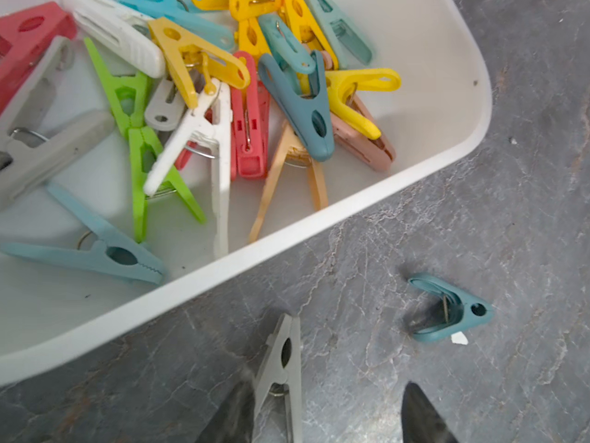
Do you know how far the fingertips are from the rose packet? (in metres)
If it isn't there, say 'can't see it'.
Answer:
can't see it
Do you have the teal pin in sight?
Answer:
yes
Advance the TCP 0.1 m along its approach direction: would it remain short of the white scrap at (459, 339)? If it isn't there, say 'can't see it'.
Answer:
no
How far the fingers are from the grey pin at (283, 377)? (in metres)
If it isn't there, say 'can't see it'.
Answer:
0.055
